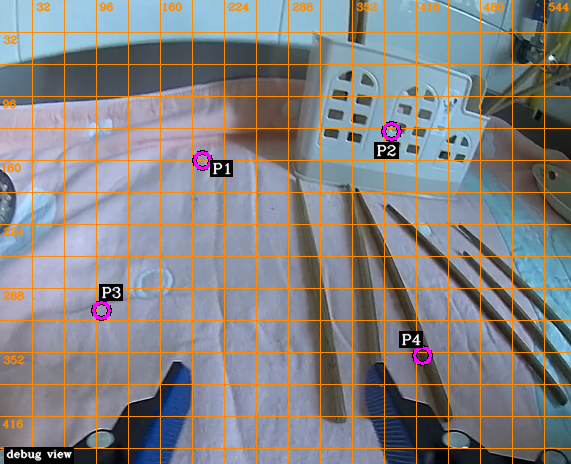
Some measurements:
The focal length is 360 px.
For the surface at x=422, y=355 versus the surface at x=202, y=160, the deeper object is the surface at x=202, y=160.
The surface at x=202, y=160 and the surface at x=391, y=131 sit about 19 centimetres from each other.
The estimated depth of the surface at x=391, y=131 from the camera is 32 centimetres.
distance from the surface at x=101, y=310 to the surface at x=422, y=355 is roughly 20 centimetres
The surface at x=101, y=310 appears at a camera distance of 19 centimetres.
